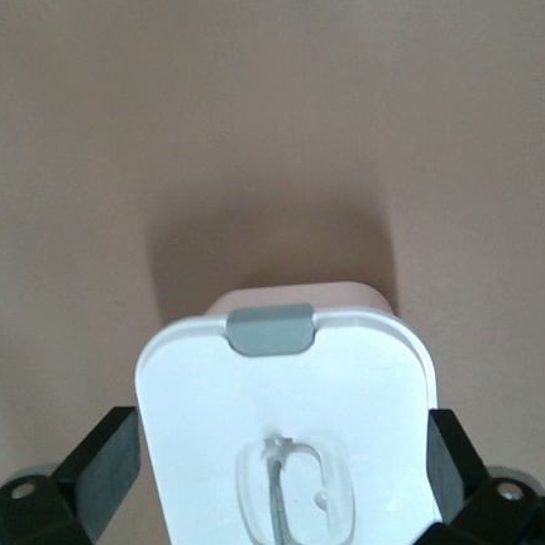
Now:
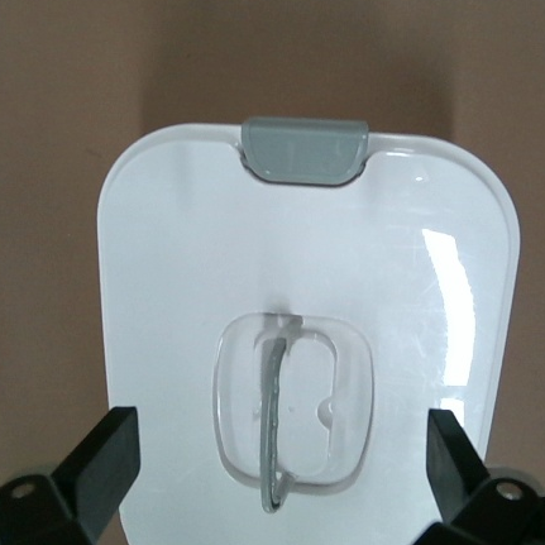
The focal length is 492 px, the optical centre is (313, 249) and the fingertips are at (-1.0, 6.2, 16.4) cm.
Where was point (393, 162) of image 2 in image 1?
[334, 332]
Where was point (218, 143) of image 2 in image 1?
[211, 336]
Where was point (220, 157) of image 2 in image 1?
[215, 345]
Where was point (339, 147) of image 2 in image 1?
[295, 329]
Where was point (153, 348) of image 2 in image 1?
[190, 474]
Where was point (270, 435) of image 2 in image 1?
[279, 515]
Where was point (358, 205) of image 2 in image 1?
[315, 363]
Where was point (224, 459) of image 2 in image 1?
[254, 541]
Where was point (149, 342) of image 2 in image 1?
[187, 470]
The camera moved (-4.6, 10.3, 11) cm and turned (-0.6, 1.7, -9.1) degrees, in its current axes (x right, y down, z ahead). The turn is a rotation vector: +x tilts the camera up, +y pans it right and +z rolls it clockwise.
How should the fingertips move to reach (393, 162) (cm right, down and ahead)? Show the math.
Match in image 1: (334, 332)
Lens distortion: small
Corrected for the turn = (334, 332) rotated by (0.6, -1.7, 9.1) degrees = (306, 328)
Shift in y = 328 - 162 = 166 px
Pixels from centre = 328 - 249 = 79 px
Depth = (focal length * move down - pixels from centre * move ahead) / shift = (492 * 10.3 - 79 * 11) / 166 = (5067.6 - 869) / 166 = 4198.6 / 166 = 25.3 cm
Right of the camera = (x - centre x) * depth / focal length = (393 - 313) * 25.3 / 492 = 4.1 cm
Down from the camera = (y - centre y) * depth / focal length = (162 - 249) * 25.3 / 492 = -4.5 cm
Offset = (right, down, depth) - fingertips = (4.1, -4.5, 25.3) - (-1.0, 6.2, 16.4) = (5.1, -10.7, 8.9) cm
Between the fingers? no
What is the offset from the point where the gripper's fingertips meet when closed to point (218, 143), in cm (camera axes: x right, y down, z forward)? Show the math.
Match in image 1: (211, 336)
Lens distortion: small
Corrected for the turn = (211, 336) rotated by (0.6, -1.7, 9.1) degrees = (184, 313)
Shift in y = 313 - 143 = 170 px
Pixels from centre = 313 - 249 = 64 px
Depth = (focal length * move down - pixels from centre * move ahead) / shift = (492 * 10.3 - 64 * 11) / 170 = (5067.6 - 704) / 170 = 4363.6 / 170 = 25.7 cm
Right of the camera = (x - centre x) * depth / focal length = (218 - 313) * 25.7 / 492 = -5.0 cm
Down from the camera = (y - centre y) * depth / focal length = (143 - 249) * 25.7 / 492 = -5.5 cm
Offset = (right, down, depth) - fingertips = (-5.0, -5.5, 25.7) - (-1.0, 6.2, 16.4) = (-4.0, -11.7, 9.3) cm
Between the fingers? no
